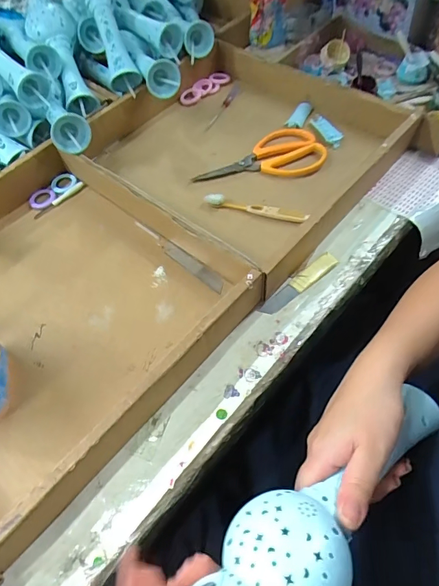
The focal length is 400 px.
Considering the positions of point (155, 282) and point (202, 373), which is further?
point (155, 282)

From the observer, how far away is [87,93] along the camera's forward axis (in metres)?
0.574

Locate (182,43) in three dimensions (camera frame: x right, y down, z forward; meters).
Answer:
(-0.058, -0.387, 0.626)

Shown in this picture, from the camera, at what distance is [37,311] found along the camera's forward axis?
464 mm

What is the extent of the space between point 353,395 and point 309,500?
0.084m

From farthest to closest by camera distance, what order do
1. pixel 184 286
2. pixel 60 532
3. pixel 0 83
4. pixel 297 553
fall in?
pixel 0 83 → pixel 184 286 → pixel 60 532 → pixel 297 553

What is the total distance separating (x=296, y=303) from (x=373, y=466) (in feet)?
0.702

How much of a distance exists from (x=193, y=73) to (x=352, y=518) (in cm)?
70.8

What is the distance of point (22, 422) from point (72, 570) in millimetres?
142

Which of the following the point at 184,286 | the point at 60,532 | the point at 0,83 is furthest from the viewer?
the point at 0,83

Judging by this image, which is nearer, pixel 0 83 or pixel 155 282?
pixel 155 282

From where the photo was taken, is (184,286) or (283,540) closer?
(283,540)

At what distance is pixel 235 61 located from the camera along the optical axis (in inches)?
27.95

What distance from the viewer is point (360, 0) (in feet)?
2.285

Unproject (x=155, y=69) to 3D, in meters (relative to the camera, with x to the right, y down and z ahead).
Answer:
(-0.090, -0.313, 0.567)

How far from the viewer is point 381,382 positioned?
0.311 metres

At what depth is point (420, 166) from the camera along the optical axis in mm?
568

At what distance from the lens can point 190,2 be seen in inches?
27.73

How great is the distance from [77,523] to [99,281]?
25.6 cm

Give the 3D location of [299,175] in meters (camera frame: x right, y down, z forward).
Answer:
(0.111, -0.163, 0.561)

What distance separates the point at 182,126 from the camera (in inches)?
24.25

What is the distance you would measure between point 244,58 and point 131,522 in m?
0.688

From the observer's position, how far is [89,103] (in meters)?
0.584
